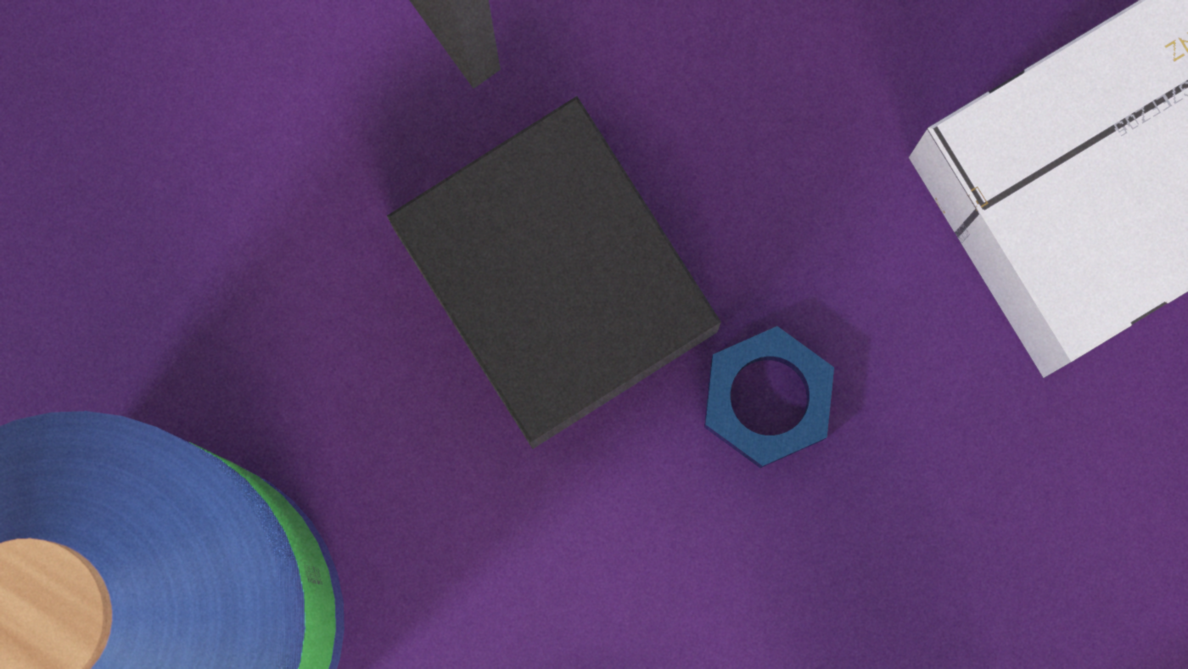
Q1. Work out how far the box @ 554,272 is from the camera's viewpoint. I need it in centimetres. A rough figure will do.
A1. About 113 cm

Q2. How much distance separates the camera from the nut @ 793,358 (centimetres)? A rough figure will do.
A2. About 115 cm

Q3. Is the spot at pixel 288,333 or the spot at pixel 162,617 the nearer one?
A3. The spot at pixel 162,617

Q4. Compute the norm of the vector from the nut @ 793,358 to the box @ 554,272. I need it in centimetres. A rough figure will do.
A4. About 7 cm

